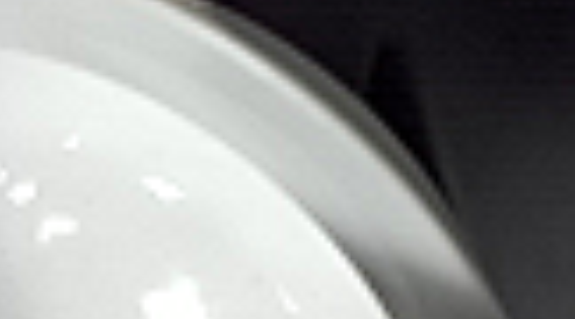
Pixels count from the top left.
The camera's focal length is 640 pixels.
Prompt: Given the large glossy white bowl at (53, 244) and pixel (543, 244), return the one farther from the camera.
Response: Pixel (543, 244)

Prompt: closest to cam between pixel (571, 173) and pixel (266, 230)?
Response: Pixel (266, 230)

Prompt: Which of these two is further from the camera: pixel (294, 287), pixel (571, 152)?
Response: Pixel (571, 152)

Prompt: Pixel (3, 124): less than 10 centimeters from camera? Answer yes or no.
Response: No

Prompt: How far away from the viewer does pixel (24, 124) sit?
Response: 17.0 centimeters

Prompt: distance from the large glossy white bowl at (53, 244) to pixel (571, 173)?
Response: 33.5 centimeters

